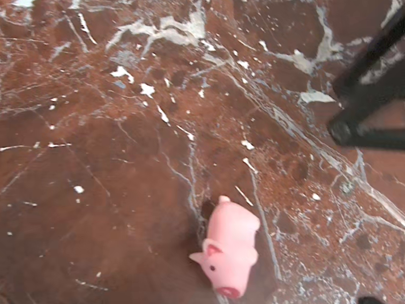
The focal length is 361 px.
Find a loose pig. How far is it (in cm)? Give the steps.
Location: (226, 251)
Opposite edges: (202, 240), (259, 256)
Size in pixels = √((259 − 202)² + (256 − 240)²) = 59 px
Real size ≈ 3.1 cm
Distance = focal length × real size / size in pixels = 361 × 3.1 / 59 = 19.0 cm
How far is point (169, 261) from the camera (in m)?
0.21
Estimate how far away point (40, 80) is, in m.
0.26
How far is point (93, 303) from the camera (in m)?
0.20
